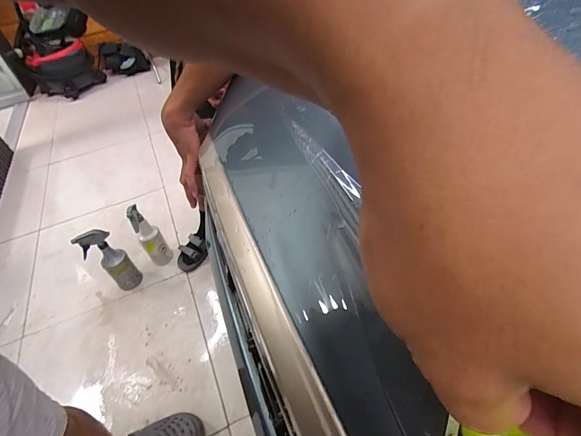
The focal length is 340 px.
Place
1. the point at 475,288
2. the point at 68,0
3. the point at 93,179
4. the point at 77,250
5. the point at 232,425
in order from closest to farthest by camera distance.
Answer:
the point at 475,288
the point at 68,0
the point at 232,425
the point at 77,250
the point at 93,179

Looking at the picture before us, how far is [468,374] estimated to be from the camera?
74 millimetres

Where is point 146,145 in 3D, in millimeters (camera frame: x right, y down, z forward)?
(-965, -490, 2264)

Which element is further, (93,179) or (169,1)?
(93,179)

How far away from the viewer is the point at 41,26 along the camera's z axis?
0.50 meters

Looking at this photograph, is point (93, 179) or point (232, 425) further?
point (93, 179)

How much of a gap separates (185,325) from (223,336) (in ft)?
0.49

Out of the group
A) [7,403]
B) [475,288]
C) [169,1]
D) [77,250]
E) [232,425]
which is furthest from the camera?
[77,250]

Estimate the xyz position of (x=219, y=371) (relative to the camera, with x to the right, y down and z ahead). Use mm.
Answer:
(-222, 478, 1067)

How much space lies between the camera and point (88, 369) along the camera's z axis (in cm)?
113.0

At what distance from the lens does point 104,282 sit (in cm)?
139.8

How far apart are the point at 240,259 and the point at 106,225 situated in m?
1.59

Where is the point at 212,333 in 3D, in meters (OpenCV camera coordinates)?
(-0.264, 0.390, 1.154)

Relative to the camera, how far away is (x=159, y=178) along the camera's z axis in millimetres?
1865

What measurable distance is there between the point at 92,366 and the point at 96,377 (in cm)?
5.0

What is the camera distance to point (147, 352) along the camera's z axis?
1118 millimetres

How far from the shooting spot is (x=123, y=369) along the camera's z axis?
3.598ft

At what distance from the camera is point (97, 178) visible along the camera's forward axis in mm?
2047

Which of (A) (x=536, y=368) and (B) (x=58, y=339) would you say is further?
(B) (x=58, y=339)

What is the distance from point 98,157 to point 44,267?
3.187ft

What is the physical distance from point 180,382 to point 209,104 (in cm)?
84.9

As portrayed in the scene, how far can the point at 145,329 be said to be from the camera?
117.1 cm

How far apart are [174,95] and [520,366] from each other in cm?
48.6
